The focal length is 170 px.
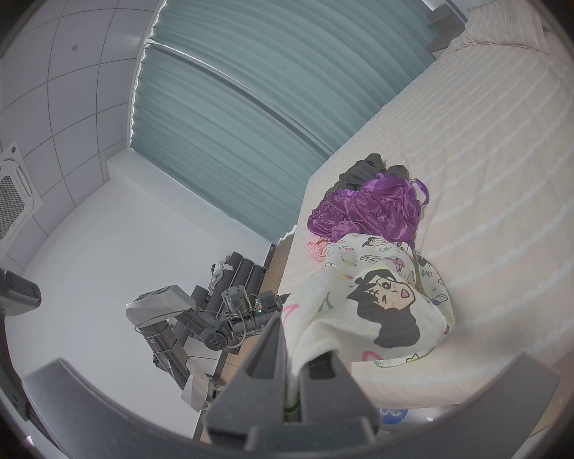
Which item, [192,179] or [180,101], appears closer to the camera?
[180,101]

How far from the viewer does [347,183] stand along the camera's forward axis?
0.579 metres

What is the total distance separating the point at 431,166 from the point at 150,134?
112.50 inches

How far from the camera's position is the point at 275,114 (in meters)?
1.366

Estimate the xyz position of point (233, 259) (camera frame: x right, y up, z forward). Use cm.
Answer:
(-71.4, -40.5, 215.0)

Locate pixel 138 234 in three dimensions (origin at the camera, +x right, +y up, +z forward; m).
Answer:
(-1.984, -0.072, 1.768)

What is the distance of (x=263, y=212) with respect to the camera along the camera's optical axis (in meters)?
2.274

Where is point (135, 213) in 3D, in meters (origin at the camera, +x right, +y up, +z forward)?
(-2.122, 0.219, 1.829)

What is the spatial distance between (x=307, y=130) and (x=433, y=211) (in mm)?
1413

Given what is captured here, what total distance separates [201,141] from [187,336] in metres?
2.184

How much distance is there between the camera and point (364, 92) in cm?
107.0

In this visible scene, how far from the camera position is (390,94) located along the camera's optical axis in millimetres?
1016

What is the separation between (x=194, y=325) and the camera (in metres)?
0.305

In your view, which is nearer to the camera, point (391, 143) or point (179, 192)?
point (391, 143)

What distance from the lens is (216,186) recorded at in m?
2.114

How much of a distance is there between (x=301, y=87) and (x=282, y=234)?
1.874 meters

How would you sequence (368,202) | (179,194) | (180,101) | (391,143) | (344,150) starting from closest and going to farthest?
(368,202) < (391,143) < (344,150) < (180,101) < (179,194)

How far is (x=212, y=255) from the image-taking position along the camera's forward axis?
90.14 inches

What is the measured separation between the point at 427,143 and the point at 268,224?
7.000 feet

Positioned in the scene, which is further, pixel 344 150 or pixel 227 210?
pixel 227 210

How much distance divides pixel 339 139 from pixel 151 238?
8.386 ft

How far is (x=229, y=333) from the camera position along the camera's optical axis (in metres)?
0.336

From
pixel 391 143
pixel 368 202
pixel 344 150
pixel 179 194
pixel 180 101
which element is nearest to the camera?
pixel 368 202
